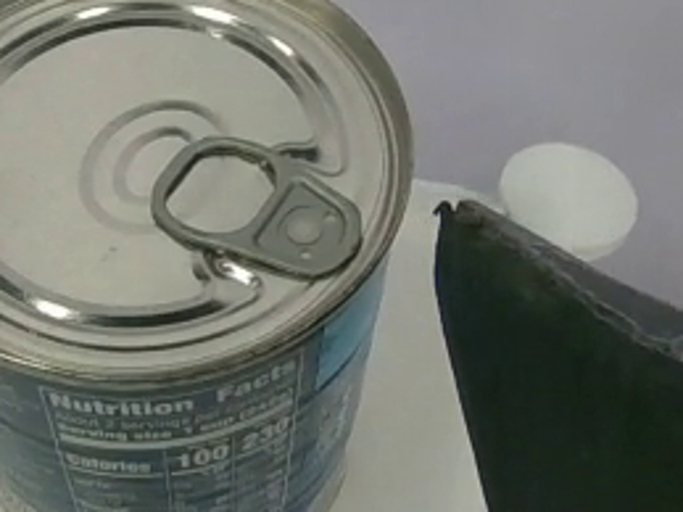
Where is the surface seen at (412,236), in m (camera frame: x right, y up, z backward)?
(0.018, 0.006, -0.280)

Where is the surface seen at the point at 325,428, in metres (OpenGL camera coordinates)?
(-0.003, -0.030, -0.190)

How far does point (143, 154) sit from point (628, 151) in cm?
24.2

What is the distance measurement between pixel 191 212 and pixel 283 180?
0.60 inches

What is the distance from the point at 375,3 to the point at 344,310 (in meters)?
0.20

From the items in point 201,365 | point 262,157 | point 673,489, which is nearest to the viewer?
point 673,489

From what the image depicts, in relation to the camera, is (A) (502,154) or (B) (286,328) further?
(A) (502,154)

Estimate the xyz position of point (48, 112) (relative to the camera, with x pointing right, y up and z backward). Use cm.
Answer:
(-4.9, 2.4, -16.8)

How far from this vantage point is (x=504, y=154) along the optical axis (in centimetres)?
37.9

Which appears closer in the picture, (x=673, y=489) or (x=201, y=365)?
(x=673, y=489)

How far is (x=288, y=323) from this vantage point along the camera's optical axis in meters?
0.15

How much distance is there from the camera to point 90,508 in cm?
18.0

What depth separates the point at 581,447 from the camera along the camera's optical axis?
10.6 centimetres

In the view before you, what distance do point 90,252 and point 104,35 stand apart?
0.04m

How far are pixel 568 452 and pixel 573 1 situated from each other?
0.24m

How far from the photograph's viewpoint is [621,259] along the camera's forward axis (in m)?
0.42

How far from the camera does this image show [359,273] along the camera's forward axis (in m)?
0.15

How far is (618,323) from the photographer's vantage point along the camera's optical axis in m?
0.10

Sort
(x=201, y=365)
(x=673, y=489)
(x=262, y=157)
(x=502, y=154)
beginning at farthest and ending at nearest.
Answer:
(x=502, y=154), (x=262, y=157), (x=201, y=365), (x=673, y=489)

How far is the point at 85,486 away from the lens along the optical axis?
0.17 m

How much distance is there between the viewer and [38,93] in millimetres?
170

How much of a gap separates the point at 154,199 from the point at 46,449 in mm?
43
